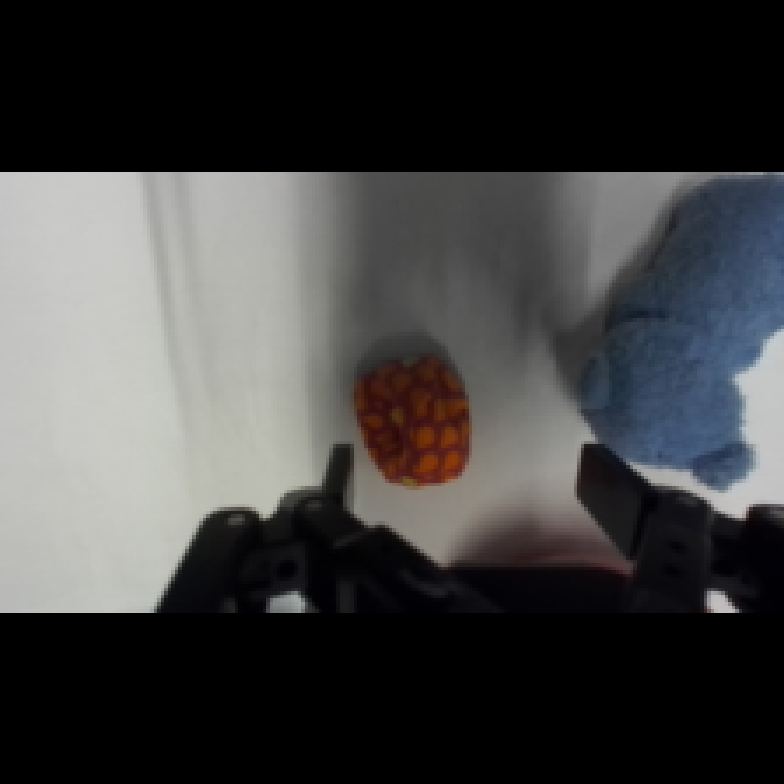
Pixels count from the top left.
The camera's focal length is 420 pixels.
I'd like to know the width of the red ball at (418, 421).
60 mm
